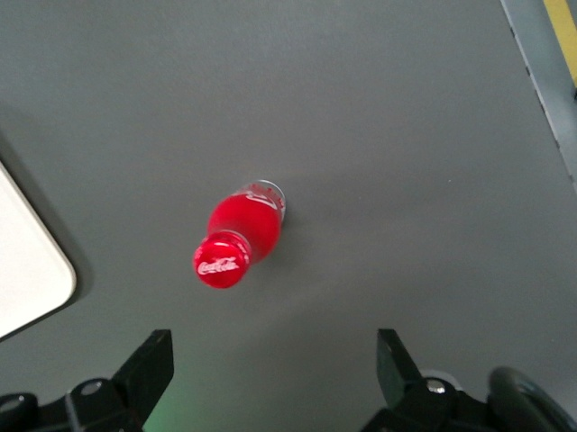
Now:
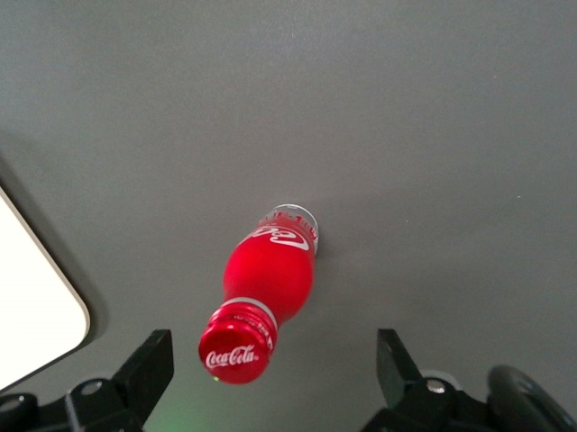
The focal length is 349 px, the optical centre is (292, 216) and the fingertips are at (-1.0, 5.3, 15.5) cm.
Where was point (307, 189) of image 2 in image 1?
[277, 168]
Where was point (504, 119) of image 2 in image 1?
[439, 116]
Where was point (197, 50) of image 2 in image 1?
[186, 43]
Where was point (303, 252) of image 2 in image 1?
[272, 210]
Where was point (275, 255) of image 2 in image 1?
[250, 207]
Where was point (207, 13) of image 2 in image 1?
[197, 12]
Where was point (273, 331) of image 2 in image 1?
[249, 253]
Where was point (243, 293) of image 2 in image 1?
[227, 228]
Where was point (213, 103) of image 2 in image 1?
[198, 90]
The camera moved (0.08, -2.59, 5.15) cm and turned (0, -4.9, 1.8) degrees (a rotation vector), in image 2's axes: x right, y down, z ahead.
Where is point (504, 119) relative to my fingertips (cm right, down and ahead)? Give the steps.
In image 1: (439, 116)
Lens distortion: small
Corrected for the turn = (439, 116) rotated by (0, 4.9, -1.8) degrees = (472, 107)
Disparity in x = 472 − 504 = -32 px
Pixels from centre = 472 − 292 = 180 px
Depth = (focal length × move right − pixels from centre × move ahead) / disparity = (349 × 0.08 − 180 × 5.15) / (-32) = (27.92 − 927) / (-32) = -899.08 / (-32) = 28.1 cm
Right of the camera ≈ 17.3 cm
Down from the camera ≈ -8.0 cm
Offset = (right, down, depth) − fingertips = (17.3, -8.0, 28.1) − (-1.0, 5.3, 15.5) = (18.3, -13.3, 12.6) cm
Would the fingertips close on that exact spot? no
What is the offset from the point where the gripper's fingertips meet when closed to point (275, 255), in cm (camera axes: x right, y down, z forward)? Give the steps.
In image 1: (250, 207)
Lens distortion: small
Corrected for the turn = (250, 207) rotated by (0, 4.9, -1.8) degrees = (280, 208)
Disparity in y = 208 − 255 = -47 px
Pixels from centre = 208 − 216 = -8 px
Depth = (focal length × move down − pixels from centre × move ahead) / disparity = (349 × (-2.59) − (-8) × 5.15) / (-47) = (-903.91 − (-41.2)) / (-47) = -862.71 / (-47) = 18.4 cm
Right of the camera = (x − centre x) × depth / focal length = (275 − 292) × 18.4 / 349 = -0.9 cm
Down from the camera = (y − centre y) × depth / focal length = (255 − 216) × 18.4 / 349 = 2.1 cm
Offset = (right, down, depth) − fingertips = (-0.9, 2.1, 18.4) − (-1.0, 5.3, 15.5) = (0.1, -3.2, 2.9) cm
Would the fingertips close on that exact spot? no
